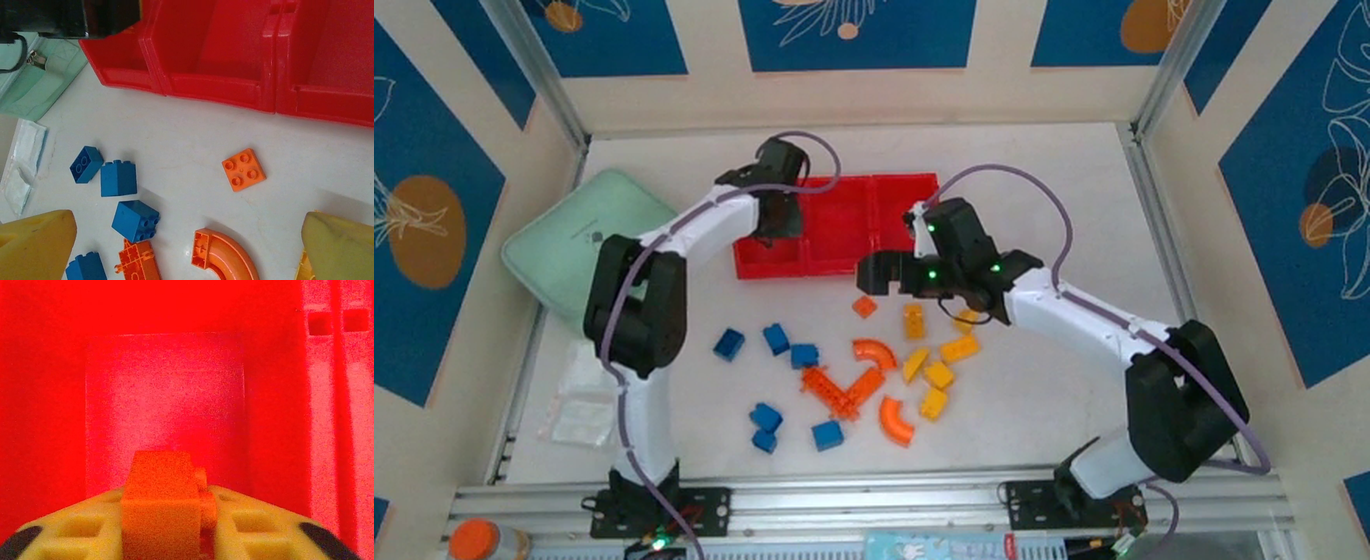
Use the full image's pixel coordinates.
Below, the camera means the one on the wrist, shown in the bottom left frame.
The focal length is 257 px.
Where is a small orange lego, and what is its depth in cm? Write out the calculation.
Position in the image: (155, 498)
Endpoints: (121, 505), (216, 505)
Size in pixels = 216 - 121 = 95 px
Real size ~ 2.6 cm
Distance = focal length * real size / size in pixels = 257 * 2.6 / 95 = 7.0 cm
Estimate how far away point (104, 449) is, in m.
0.155
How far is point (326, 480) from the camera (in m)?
0.074
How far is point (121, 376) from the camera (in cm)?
15.6
